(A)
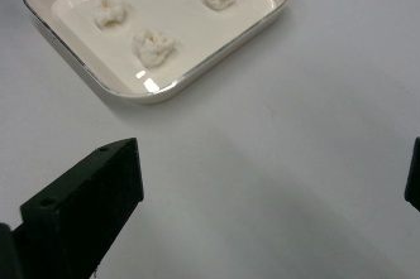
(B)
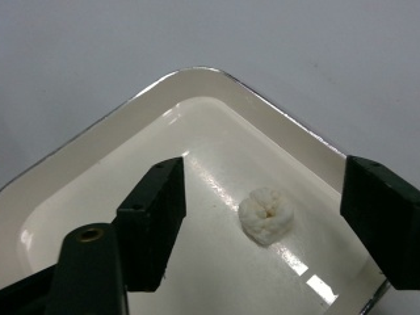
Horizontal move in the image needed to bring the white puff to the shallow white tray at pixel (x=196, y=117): left.
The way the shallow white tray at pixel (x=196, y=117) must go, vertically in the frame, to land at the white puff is down.
